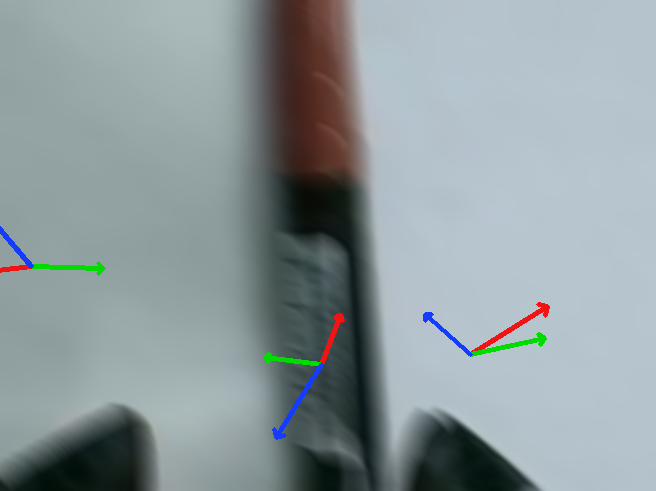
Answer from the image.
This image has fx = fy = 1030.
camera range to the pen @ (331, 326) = 151mm
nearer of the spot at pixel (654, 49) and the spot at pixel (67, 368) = the spot at pixel (67, 368)
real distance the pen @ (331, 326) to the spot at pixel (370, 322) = 6mm
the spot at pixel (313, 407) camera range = 153mm
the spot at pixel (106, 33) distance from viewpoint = 137mm
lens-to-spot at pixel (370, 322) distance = 153mm
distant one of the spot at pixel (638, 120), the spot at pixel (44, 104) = the spot at pixel (638, 120)
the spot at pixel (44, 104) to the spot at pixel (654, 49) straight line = 90mm
